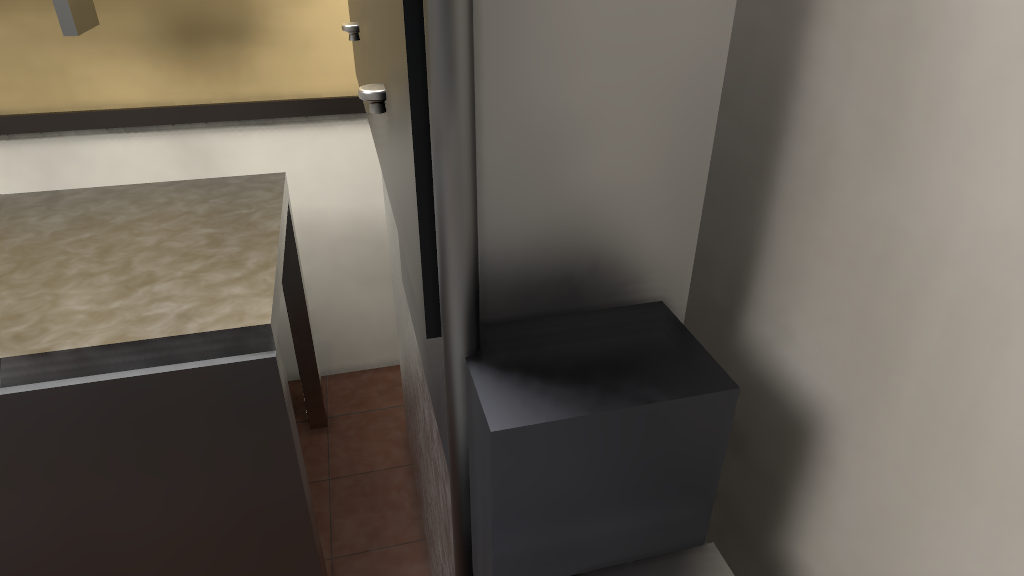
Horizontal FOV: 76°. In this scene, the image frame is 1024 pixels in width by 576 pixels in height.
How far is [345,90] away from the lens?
6.667 feet

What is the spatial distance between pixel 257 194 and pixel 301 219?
1.532 ft

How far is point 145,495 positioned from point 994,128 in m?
1.43

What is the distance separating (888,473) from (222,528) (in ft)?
4.18

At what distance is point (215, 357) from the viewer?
1197 mm

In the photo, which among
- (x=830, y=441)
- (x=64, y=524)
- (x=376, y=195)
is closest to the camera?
(x=830, y=441)

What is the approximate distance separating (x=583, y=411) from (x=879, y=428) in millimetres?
278

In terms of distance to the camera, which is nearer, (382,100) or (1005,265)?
(1005,265)

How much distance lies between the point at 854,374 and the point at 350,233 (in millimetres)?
1892

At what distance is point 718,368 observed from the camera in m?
0.59

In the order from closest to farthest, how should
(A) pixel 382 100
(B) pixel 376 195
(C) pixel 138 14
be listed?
1. (A) pixel 382 100
2. (C) pixel 138 14
3. (B) pixel 376 195

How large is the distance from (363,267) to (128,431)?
47.18 inches

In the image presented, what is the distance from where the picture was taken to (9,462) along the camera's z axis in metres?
1.17

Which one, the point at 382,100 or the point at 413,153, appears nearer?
the point at 413,153

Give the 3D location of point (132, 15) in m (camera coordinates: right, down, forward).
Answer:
(-1.040, -0.747, 1.795)

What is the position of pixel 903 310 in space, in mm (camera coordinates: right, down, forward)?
(326, 19, 546)

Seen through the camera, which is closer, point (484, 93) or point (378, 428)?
point (484, 93)

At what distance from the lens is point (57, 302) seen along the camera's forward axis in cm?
125.1

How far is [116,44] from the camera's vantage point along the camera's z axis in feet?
5.96

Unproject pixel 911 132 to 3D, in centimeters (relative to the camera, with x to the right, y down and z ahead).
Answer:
(31.5, -12.3, 51.7)

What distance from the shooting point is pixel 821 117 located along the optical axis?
61.1cm

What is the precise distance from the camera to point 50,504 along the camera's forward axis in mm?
1236

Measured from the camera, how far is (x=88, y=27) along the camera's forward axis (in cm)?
156.3
